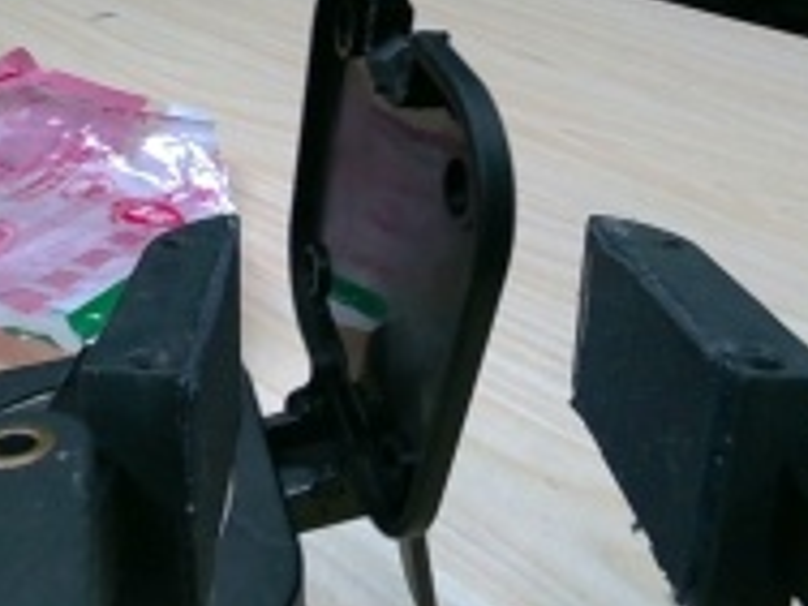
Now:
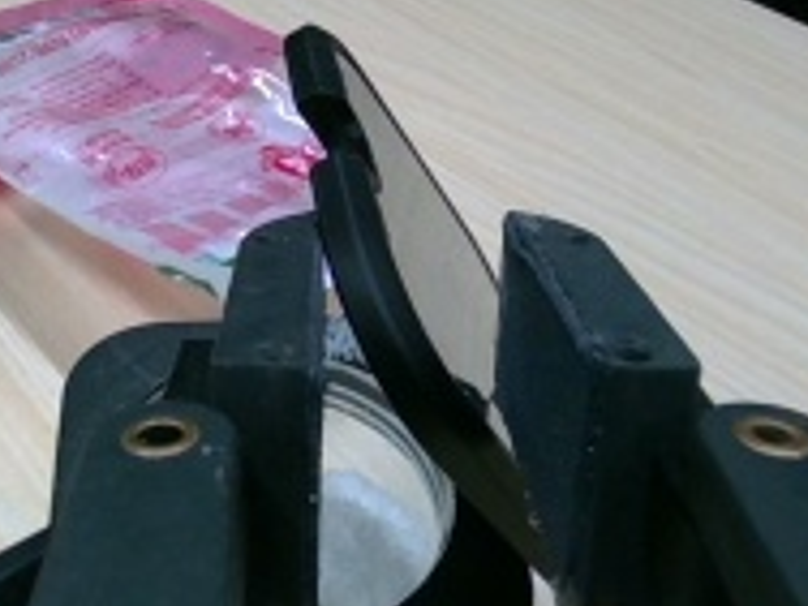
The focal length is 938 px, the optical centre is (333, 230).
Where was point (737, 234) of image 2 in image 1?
[597, 207]
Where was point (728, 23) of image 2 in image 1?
[584, 11]
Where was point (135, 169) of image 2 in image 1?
out of view
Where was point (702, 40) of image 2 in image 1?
[559, 31]
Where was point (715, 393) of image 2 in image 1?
hidden
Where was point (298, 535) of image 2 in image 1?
on the gripper
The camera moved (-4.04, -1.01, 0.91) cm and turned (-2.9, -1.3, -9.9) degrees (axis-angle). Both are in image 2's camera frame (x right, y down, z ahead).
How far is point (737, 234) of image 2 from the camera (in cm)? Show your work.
In image 1: (597, 207)
Lens distortion: small
With the camera's turn undone = (597, 207) rotated by (2.9, 1.3, 9.9) degrees = (625, 207)
Parallax in x = 625 - 737 = -112 px
Pixels from centre = 625 - 333 = 292 px
Depth = (focal length * move right - pixels from centre * move ahead) / parallax = (938 * (-4.04) - 292 * 0.91) / (-112) = (-3789.52 - 265.72) / (-112) = -4055.24 / (-112) = 36.2 cm
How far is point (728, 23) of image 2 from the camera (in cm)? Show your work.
In image 1: (584, 11)
Lens distortion: small
With the camera's turn undone = (584, 11) rotated by (2.9, 1.3, 9.9) degrees = (649, 8)
Parallax in x = 649 - 728 = -79 px
Pixels from centre = 649 - 333 = 316 px
Depth = (focal length * move right - pixels from centre * move ahead) / parallax = (938 * (-4.04) - 316 * 0.91) / (-79) = (-3789.52 - 287.56) / (-79) = -4077.08 / (-79) = 51.6 cm
